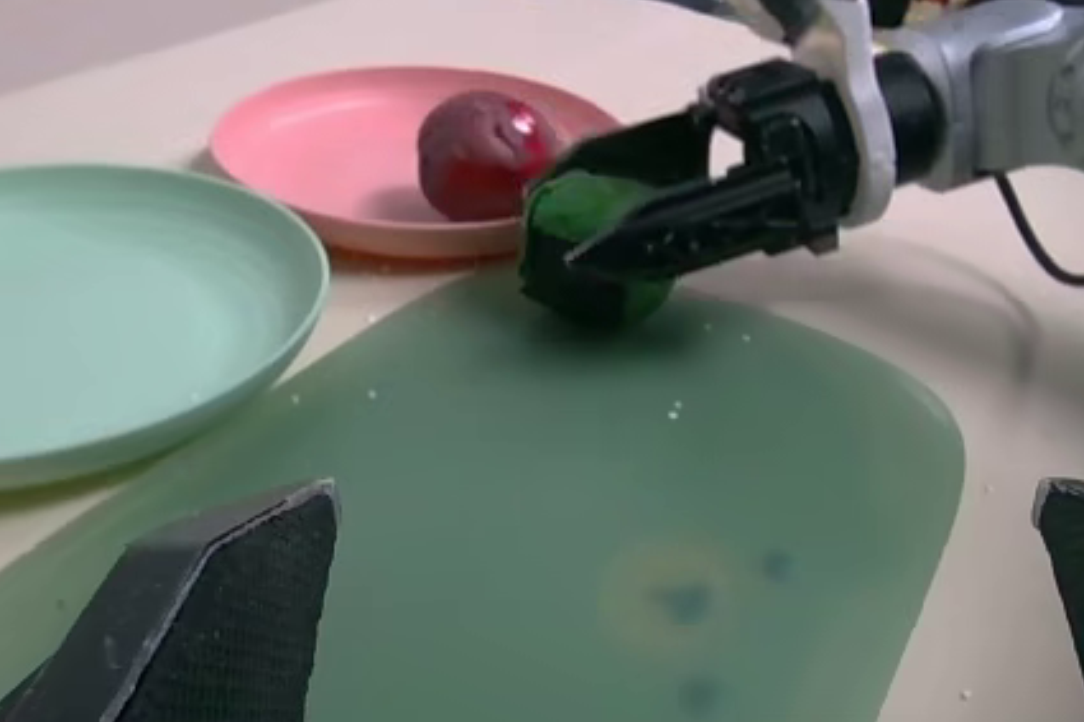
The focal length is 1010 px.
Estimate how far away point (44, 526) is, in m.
0.271
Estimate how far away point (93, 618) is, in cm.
6.9
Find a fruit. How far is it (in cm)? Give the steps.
Location: (485, 144)
Edge pixels: (440, 209), (519, 99)
Apparent size = √((519 - 440)² + (209 - 99)²) = 135 px
Actual size ≈ 5.5 cm
Depth = focal length × actual size / apparent size = 1010 × 5.5 / 135 = 41.1 cm
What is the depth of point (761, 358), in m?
0.368
